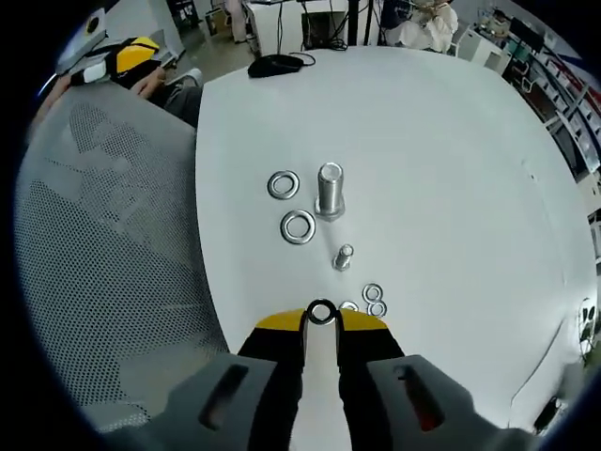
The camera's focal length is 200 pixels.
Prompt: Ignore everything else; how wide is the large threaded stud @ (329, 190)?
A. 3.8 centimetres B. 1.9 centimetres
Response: B. 1.9 centimetres

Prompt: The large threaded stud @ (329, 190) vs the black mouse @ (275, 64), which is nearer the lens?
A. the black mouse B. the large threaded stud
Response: B. the large threaded stud

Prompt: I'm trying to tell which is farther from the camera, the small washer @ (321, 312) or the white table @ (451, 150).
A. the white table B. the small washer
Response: A. the white table

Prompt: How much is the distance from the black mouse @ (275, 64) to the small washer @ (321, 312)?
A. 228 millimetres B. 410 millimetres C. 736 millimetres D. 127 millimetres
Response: B. 410 millimetres

